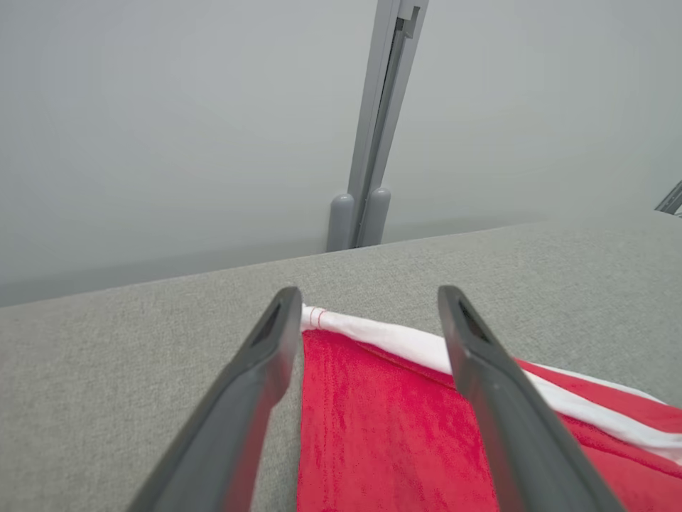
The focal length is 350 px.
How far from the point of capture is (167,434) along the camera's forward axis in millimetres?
196

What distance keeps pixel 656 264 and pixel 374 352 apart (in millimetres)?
397

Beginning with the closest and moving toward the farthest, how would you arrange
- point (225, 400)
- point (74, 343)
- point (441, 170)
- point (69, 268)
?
point (225, 400) → point (74, 343) → point (69, 268) → point (441, 170)

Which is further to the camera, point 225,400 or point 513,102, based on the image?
point 513,102

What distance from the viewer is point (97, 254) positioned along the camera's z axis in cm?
47.5

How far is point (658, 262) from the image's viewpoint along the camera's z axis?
15.73 inches

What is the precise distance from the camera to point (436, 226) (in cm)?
69.4

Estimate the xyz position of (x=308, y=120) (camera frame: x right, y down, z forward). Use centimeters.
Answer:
(-4.0, -16.7, 43.2)

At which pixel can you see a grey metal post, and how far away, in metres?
(379,107), 0.465 metres

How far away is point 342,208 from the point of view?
551mm

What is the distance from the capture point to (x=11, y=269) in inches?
17.66

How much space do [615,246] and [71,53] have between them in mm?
608

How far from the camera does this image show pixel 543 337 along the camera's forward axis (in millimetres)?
274

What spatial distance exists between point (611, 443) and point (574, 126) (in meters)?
0.58

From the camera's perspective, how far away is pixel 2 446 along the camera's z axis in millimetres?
185

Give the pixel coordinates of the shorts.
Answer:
[379,427]

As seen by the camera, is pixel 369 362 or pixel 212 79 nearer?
pixel 369 362

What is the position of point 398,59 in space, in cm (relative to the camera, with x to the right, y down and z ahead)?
(6.9, -24.2, 41.8)

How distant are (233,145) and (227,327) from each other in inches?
10.04
